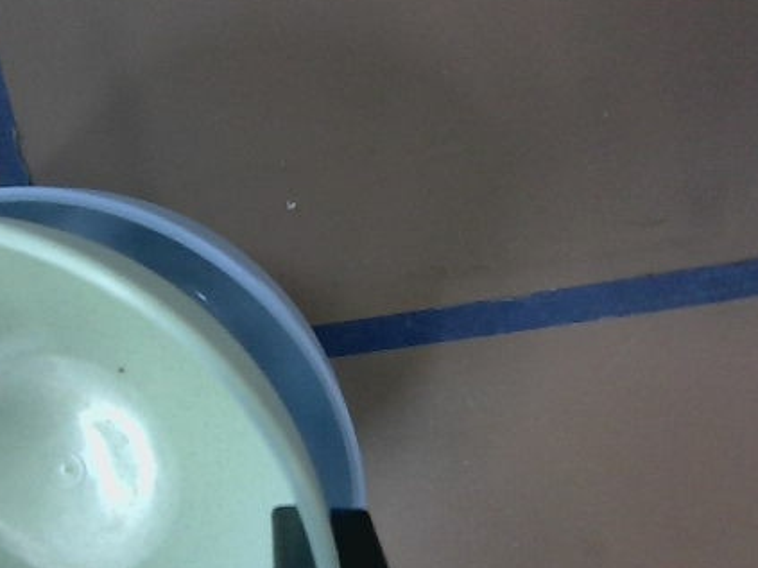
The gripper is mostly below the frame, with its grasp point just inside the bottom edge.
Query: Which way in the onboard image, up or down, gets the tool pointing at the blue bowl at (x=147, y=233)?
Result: up
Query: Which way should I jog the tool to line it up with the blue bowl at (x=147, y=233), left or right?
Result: left
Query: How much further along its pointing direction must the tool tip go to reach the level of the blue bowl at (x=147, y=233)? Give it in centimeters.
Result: approximately 5.7 centimetres
